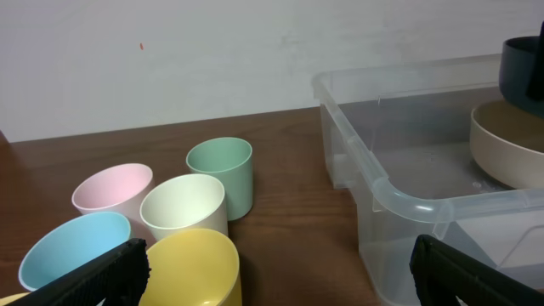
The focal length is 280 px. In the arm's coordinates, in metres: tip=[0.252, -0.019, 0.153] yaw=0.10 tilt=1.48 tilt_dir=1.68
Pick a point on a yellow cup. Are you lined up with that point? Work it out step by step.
Yellow cup: at (193, 257)
Where the gripper would land if lowered straight down: below the picture
Gap right in the picture ≈ -0.074 m
Gap up in the picture ≈ 0.085 m
Picture right, in the arm's axes = (cos(yaw), sin(yaw)) = (cos(0.10), sin(0.10)) = (0.995, 0.100)
Picture up, in the arm's axes = (-sin(yaw), cos(yaw)) = (-0.100, 0.995)
Move = gap right * picture right + gap up * picture up = -0.074 * (0.995, 0.100) + 0.085 * (-0.100, 0.995) = (-0.082, 0.077) m
Goal = tip + move = (0.252, -0.019) + (-0.082, 0.077) = (0.170, 0.058) m
Distance to move = sqrt((-0.082)^2 + 0.077^2) = 0.112 m
Lined up (within 0.02 m)? 0.112 >= 0.02, so no
